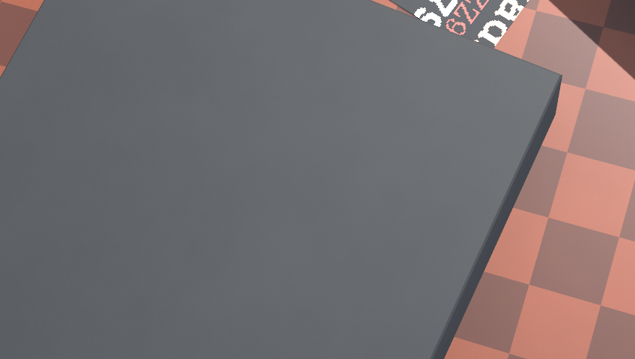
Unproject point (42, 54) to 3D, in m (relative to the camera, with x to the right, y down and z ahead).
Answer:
(-0.111, -0.050, 0.507)

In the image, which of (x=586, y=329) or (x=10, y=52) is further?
(x=10, y=52)

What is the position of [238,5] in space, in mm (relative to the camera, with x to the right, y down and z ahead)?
(-32, -70, 503)

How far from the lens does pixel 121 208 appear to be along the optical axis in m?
0.484

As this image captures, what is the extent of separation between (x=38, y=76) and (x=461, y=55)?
169mm

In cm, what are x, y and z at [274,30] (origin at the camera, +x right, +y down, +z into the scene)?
(-1.7, -5.9, 49.8)

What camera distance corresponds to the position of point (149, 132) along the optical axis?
0.491 m

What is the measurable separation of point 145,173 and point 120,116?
26mm

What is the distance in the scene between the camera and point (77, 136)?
49.5 centimetres

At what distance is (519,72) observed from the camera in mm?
480

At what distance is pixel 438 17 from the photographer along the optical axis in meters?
0.540

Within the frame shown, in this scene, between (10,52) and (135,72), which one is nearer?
(135,72)

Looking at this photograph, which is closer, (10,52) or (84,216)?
(84,216)

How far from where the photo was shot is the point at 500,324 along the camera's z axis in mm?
499

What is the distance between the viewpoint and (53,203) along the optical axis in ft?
1.599

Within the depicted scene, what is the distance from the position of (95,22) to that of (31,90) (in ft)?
0.122

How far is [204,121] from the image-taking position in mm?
490

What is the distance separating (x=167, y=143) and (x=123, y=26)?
0.054 m

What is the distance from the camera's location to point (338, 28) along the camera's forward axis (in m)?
0.495

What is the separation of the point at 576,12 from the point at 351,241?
150 mm

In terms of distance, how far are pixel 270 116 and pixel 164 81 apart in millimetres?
46
